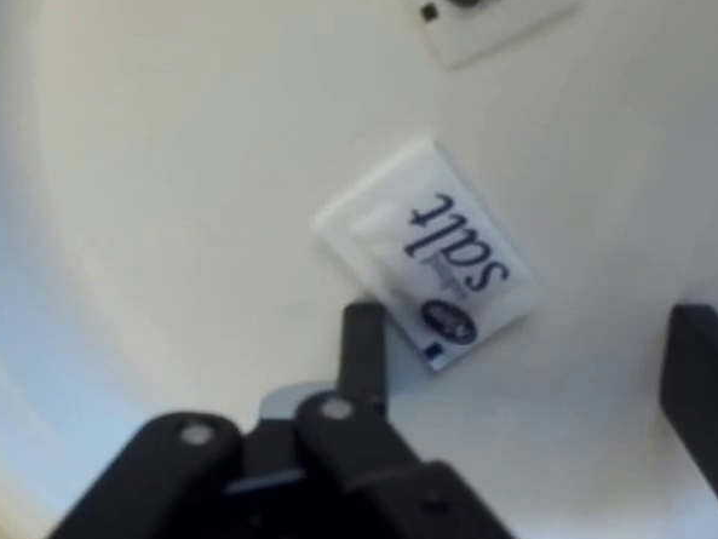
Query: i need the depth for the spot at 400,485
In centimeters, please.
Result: About 9.9 centimeters from the camera.
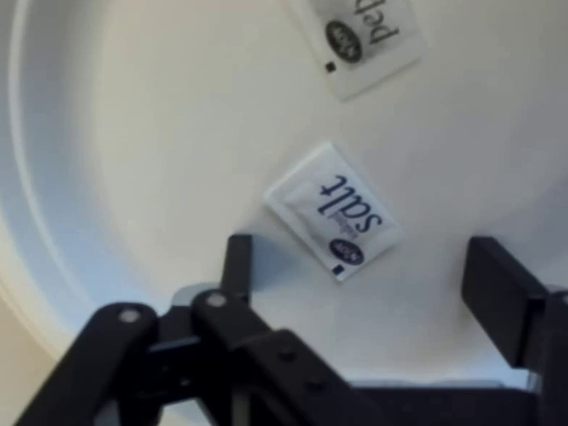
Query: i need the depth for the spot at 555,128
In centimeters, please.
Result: About 15.4 centimeters from the camera.
